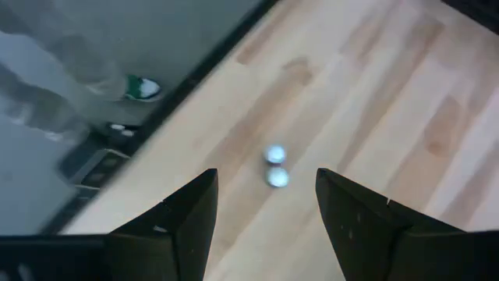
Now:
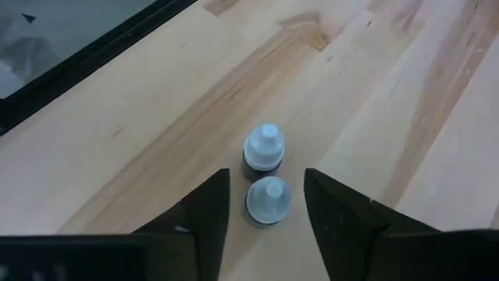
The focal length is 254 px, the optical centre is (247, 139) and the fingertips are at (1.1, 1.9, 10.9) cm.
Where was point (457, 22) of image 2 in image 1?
[395, 57]
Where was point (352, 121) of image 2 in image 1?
[324, 129]
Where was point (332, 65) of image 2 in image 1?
[314, 95]
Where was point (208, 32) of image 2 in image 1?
[240, 78]
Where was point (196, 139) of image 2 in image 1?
[238, 144]
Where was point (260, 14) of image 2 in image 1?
[270, 61]
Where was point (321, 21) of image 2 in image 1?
[308, 64]
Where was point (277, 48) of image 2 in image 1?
[280, 85]
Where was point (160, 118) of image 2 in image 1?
[217, 134]
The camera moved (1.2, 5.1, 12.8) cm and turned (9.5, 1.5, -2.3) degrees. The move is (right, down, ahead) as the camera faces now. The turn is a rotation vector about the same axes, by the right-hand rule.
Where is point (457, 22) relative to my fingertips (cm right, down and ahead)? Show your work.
Match in image 1: (395, 57)
Lens distortion: small
Corrected for the turn = (395, 57) rotated by (-9.5, -1.5, 2.3) degrees = (383, 108)
Parallax in y = 108 - 22 = 86 px
Pixels from centre = 108 - 139 = -31 px
Depth = (focal length · move down - pixels from centre · move ahead) / parallax = (254 · 5.1 - (-31) · 12.8) / 86 = (1295.4 - (-396.8)) / 86 = 1692.2 / 86 = 19.7 cm
Right of the camera ≈ 16.5 cm
Down from the camera ≈ -9.3 cm
Offset = (right, down, depth) - fingertips = (16.5, -9.3, 19.7) - (1.1, 1.9, 10.9) = (15.4, -11.2, 8.8) cm
Would closing now pinch that exact spot? no
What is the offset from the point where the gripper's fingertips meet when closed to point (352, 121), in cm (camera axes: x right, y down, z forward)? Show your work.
Match in image 1: (324, 129)
Lens distortion: small
Corrected for the turn = (324, 129) rotated by (-9.5, -1.5, 2.3) degrees = (317, 174)
Parallax in y = 174 - 121 = 53 px
Pixels from centre = 174 - 139 = 35 px
Depth = (focal length · move down - pixels from centre · move ahead) / parallax = (254 · 5.1 - 35 · 12.8) / 53 = (1295.4 - 448) / 53 = 847.4 / 53 = 16.0 cm
Right of the camera = (x - centre x) · depth / focal length = (352 - 247) · 16.0 / 254 = 6.6 cm
Down from the camera = (y - centre y) · depth / focal length = (121 - 139) · 16.0 / 254 = -1.1 cm
Offset = (right, down, depth) - fingertips = (6.6, -1.1, 16.0) - (1.1, 1.9, 10.9) = (5.5, -3.0, 5.1) cm
Would closing now pinch that exact spot? no
